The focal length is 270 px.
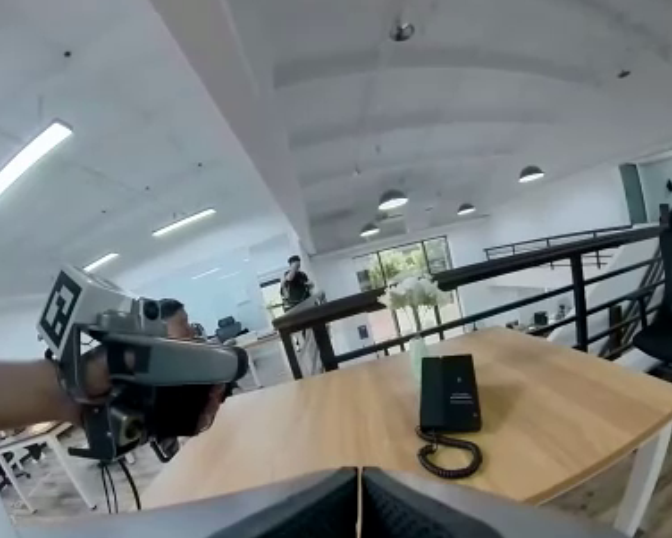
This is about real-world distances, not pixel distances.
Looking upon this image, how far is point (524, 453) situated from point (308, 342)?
0.94 metres

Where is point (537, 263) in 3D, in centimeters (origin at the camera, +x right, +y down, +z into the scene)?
(98.9, -7.0, 115.8)

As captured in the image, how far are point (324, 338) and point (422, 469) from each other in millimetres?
784

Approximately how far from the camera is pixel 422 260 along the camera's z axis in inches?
274.53

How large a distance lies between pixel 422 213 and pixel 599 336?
6.29m

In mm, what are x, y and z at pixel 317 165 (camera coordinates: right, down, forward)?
(-354, -1923, 5050)

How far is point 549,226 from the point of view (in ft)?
17.50

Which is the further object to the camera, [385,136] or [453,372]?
[385,136]

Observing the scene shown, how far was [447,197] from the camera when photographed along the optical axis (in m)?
6.80

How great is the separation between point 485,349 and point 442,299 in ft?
0.88

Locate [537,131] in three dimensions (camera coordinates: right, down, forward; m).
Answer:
(3.929, -3.012, 4.601)

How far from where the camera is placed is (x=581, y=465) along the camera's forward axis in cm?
22.9

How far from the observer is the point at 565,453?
0.874 ft

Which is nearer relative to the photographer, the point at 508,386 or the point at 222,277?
the point at 508,386

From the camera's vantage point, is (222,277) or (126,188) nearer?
(126,188)

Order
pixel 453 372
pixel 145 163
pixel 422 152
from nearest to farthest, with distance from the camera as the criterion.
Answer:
pixel 453 372, pixel 145 163, pixel 422 152

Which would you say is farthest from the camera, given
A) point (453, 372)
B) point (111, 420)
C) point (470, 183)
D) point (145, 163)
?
point (470, 183)

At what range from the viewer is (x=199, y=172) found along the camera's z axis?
4.36m

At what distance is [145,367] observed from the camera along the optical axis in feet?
0.52

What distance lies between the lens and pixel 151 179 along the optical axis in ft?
13.25

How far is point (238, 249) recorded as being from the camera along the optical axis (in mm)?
5708

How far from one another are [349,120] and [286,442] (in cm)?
452.6

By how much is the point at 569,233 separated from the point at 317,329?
6.44m
